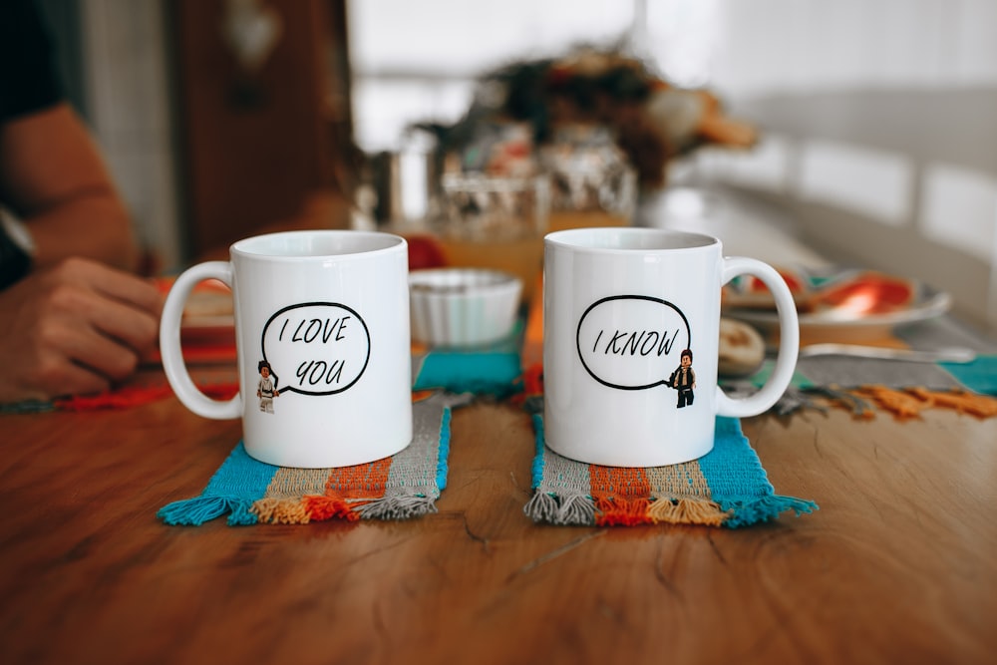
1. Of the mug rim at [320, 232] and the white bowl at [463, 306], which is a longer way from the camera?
The white bowl is more distant.
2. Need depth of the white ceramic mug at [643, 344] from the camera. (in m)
It's about 0.554m away.
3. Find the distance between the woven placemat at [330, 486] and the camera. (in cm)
Estimated at 55.3cm.
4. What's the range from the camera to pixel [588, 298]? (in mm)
It's roughly 558mm from the lens.
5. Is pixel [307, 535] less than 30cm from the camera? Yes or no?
no
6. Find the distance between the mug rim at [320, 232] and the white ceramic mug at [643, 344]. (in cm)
The distance is about 17.3cm.
